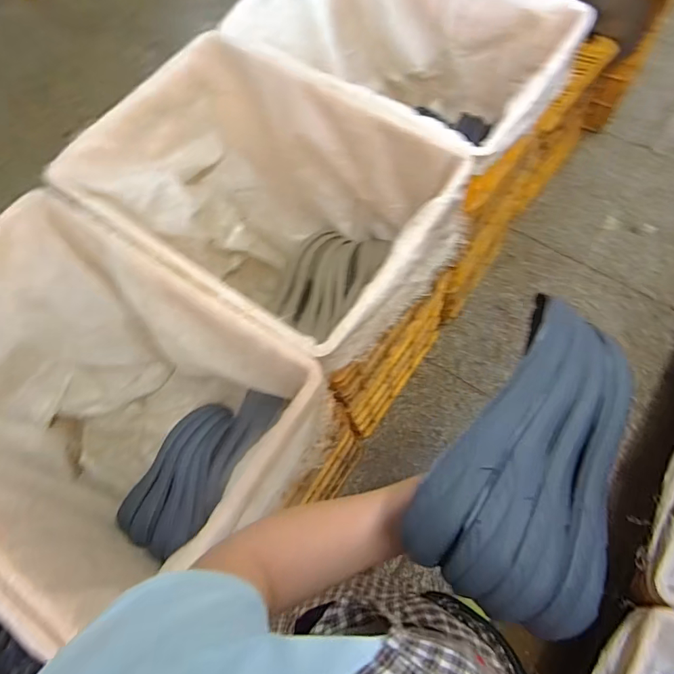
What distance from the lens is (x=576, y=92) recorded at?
4.417ft

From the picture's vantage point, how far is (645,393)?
53.58 inches

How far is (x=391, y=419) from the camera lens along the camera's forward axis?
142.5 centimetres

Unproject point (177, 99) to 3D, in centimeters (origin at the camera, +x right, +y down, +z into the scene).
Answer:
(-32.4, -49.2, 98.3)

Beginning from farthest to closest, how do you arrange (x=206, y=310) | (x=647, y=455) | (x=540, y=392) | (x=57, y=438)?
(x=647, y=455) > (x=57, y=438) > (x=206, y=310) > (x=540, y=392)

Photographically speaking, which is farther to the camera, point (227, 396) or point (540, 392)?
point (227, 396)

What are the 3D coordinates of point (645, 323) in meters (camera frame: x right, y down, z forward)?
(1.075, -0.048, 1.456)

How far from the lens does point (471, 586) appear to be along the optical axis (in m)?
0.33

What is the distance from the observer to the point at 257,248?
1.15 meters

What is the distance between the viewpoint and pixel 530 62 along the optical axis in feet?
3.34

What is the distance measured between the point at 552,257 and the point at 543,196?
0.25m

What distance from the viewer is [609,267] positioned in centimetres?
156.1

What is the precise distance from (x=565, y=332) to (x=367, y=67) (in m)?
1.17

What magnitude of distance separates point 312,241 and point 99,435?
25.63 inches

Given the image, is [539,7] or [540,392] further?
[539,7]

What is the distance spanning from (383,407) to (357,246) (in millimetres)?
547

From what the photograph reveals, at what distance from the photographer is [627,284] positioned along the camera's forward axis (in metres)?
1.48

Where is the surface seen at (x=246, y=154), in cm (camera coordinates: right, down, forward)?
(-21.5, -45.0, 114.8)

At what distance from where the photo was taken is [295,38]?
1.01 metres

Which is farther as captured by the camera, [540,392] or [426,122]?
[426,122]

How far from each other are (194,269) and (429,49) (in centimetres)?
86.9

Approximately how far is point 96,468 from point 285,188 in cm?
75.8

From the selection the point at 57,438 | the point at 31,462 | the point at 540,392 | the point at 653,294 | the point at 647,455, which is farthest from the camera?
the point at 653,294
